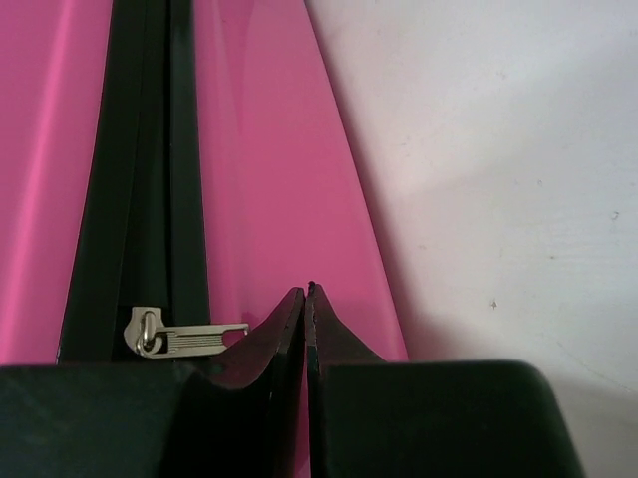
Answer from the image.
Question: Please identify which of the spot at (341,125) and the spot at (170,59) is nearest the camera.
Answer: the spot at (170,59)

Question: depth check: the spot at (124,197) vs the spot at (229,110), which is farther
Answer: the spot at (229,110)

Question: How much distance separates the camera from the spot at (166,271)? Write numbers in words.
Answer: fifteen centimetres

Question: Say whether the spot at (564,100) is located less than 7.3 centimetres from the camera that shot this.
Answer: no

Question: Distance of the spot at (598,300) from the lens? Write numbers in words.
Answer: thirteen centimetres

Question: Let me check the distance from the spot at (229,110) to the spot at (341,125). Write numbers in words.
Answer: seven centimetres

